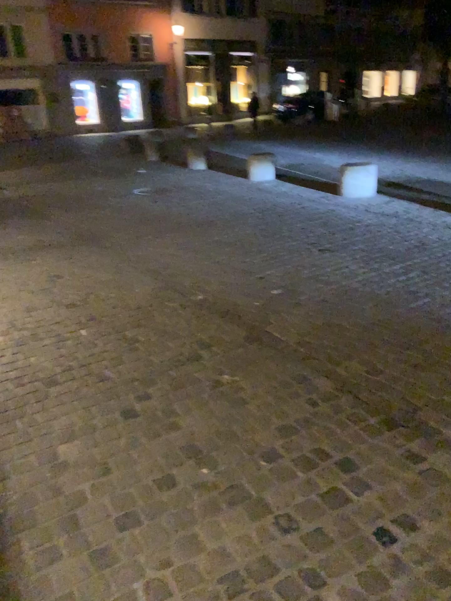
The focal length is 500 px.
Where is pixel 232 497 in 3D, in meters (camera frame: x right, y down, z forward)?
(0.03, 0.76, 1.87)

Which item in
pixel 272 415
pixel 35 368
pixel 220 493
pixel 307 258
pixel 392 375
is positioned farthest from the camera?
pixel 307 258

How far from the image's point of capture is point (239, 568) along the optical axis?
1581mm

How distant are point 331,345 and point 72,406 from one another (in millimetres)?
1489

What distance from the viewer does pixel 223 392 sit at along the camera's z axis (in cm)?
255

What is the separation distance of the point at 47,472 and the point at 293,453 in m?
1.01

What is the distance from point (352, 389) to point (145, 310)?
5.42 ft

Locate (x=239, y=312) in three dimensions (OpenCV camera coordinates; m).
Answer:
(0.11, 0.13, 3.48)

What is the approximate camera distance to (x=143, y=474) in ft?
6.56

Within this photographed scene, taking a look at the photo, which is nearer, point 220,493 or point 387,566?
point 387,566

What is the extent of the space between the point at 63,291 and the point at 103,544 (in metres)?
2.61

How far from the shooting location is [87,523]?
177cm

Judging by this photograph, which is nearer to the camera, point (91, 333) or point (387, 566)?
point (387, 566)

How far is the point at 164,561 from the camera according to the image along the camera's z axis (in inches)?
63.6

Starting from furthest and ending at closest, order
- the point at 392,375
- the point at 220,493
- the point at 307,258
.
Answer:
1. the point at 307,258
2. the point at 392,375
3. the point at 220,493

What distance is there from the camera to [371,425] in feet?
7.38

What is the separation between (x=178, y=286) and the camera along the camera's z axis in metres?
4.00

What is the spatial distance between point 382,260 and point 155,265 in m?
2.00

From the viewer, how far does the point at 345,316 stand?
3.28 m

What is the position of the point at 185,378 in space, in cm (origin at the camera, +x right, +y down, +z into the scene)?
(-21, 45, 269)

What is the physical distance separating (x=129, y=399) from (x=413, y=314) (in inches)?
74.9

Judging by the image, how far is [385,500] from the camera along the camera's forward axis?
183cm
